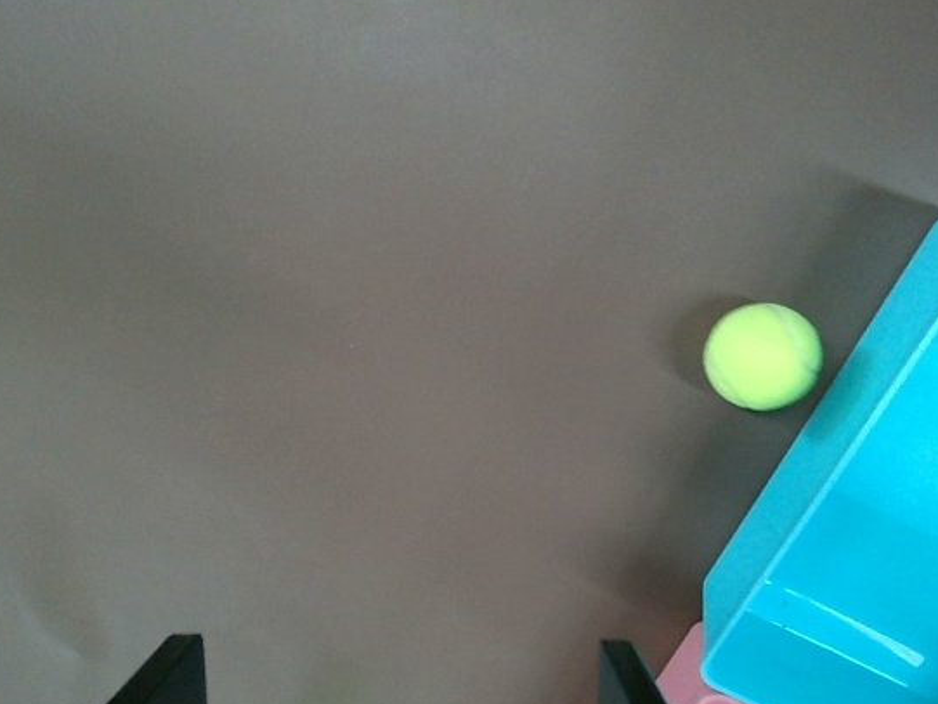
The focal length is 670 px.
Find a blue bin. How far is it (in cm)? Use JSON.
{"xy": [864, 564], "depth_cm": 47.5}
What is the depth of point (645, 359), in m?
0.47
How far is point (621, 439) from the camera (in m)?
0.49
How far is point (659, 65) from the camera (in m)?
0.42
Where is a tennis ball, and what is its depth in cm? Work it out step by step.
Pixel: (762, 356)
Edge pixels: (762, 302), (762, 411)
Size in the image = 411 - 302 = 109 px
Real size ≈ 7.0 cm
Depth = focal length · real size / size in the image = 670 · 7.0 / 109 = 43.0 cm
